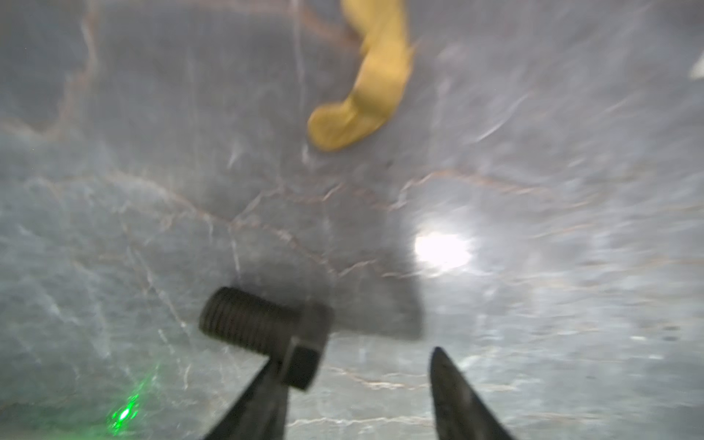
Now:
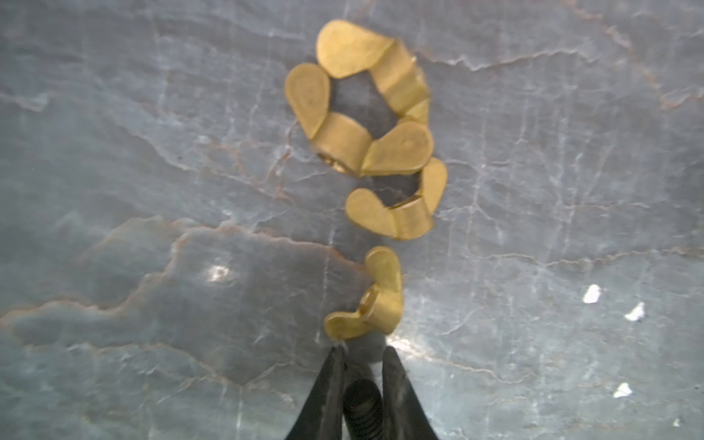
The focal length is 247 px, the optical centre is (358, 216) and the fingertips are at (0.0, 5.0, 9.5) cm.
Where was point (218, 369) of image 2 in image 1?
[196, 203]
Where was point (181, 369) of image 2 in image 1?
[156, 205]
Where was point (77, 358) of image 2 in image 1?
[39, 195]
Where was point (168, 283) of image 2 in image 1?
[98, 88]
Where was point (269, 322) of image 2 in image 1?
[240, 135]
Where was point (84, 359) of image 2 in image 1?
[48, 197]
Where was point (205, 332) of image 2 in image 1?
[166, 154]
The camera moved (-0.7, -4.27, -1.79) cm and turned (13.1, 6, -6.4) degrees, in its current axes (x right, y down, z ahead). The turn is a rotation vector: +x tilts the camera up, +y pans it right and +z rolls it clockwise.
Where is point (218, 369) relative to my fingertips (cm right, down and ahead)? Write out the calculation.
Same point in image 1: (196, 203)
Lens distortion: small
Without the rotation = (196, 203) rotated by (-13.1, -6, 6.4) degrees = (154, 240)
Shift in y = 240 − 369 = -129 px
Pixels from centre = 240 − 216 = 24 px
Depth = (focal length × move down − pixels from centre × move ahead) ÷ shift = (247 × (-4.27) − 24 × (-1.79)) ÷ (-129) = (-1054.69 − (-42.96)) ÷ (-129) = -1011.73 ÷ (-129) = 7.8 cm
Right of the camera ≈ -4.5 cm
Down from the camera ≈ 4.6 cm
Offset = (right, down, depth) − fingertips = (-4.5, 4.6, 7.8) − (0.0, 5.0, 9.5) = (-4.5, -0.4, -1.7) cm
If I closed now, would that point be between the fingertips? maybe
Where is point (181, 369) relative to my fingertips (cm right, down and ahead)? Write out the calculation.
Same point in image 1: (156, 205)
Lens distortion: small
Without the rotation = (156, 205) rotated by (-13.1, -6, 6.4) degrees = (107, 237)
Shift in y = 237 − 369 = -132 px
Pixels from centre = 237 − 216 = 21 px
Depth = (focal length × move down − pixels from centre × move ahead) ÷ shift = (247 × (-4.27) − 21 × (-1.79)) ÷ (-132) = (-1054.69 − (-37.59)) ÷ (-132) = -1017.1 ÷ (-132) = 7.7 cm
Right of the camera ≈ -5.5 cm
Down from the camera ≈ 4.5 cm
Offset = (right, down, depth) − fingertips = (-5.5, 4.5, 7.7) − (0.0, 5.0, 9.5) = (-5.5, -0.5, -1.8) cm
If I closed now, would that point be between the fingertips? no
